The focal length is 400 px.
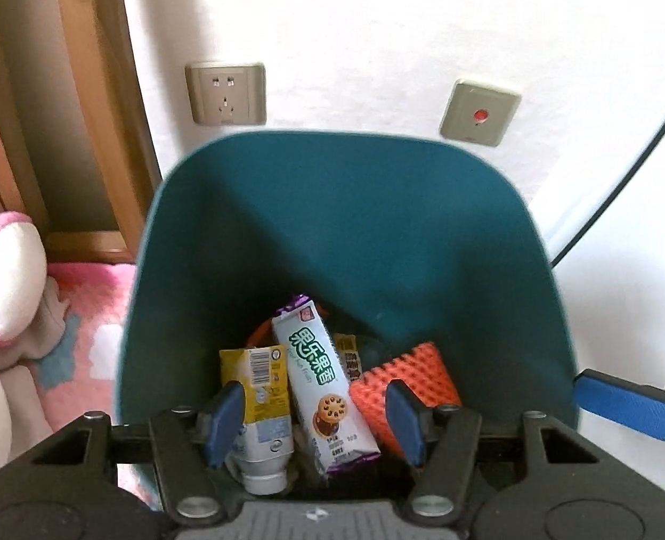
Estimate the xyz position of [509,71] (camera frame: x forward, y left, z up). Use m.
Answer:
(0.372, -0.196, 0.223)

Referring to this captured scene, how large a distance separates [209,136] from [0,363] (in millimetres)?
367

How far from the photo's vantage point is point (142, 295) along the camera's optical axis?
18.2cm

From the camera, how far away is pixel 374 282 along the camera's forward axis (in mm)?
390

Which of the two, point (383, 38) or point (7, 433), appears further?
point (383, 38)

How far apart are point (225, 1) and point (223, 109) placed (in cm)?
13.6

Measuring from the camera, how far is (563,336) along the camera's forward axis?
18.6 centimetres

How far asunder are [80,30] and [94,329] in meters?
0.349

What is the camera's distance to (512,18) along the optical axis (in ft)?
1.035

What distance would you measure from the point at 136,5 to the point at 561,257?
65.1 centimetres

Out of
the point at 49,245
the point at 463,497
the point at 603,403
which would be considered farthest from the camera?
the point at 49,245

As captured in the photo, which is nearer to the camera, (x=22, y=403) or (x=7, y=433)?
(x=7, y=433)

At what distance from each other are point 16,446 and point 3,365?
0.101 meters

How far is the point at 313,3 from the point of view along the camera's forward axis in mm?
316

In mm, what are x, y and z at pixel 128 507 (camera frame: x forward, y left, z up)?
(54, 35, -41)

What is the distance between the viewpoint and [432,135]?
45.8 centimetres

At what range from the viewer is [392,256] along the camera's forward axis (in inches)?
13.90

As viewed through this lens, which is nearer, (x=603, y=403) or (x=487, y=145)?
(x=603, y=403)

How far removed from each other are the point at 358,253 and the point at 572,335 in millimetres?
399

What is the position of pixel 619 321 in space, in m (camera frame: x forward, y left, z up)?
(0.423, -0.380, -0.060)

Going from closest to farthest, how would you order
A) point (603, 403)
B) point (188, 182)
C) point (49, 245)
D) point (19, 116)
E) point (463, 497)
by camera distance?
point (463, 497) → point (603, 403) → point (188, 182) → point (19, 116) → point (49, 245)

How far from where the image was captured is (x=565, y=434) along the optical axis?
79 mm

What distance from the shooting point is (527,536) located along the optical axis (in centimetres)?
4.7
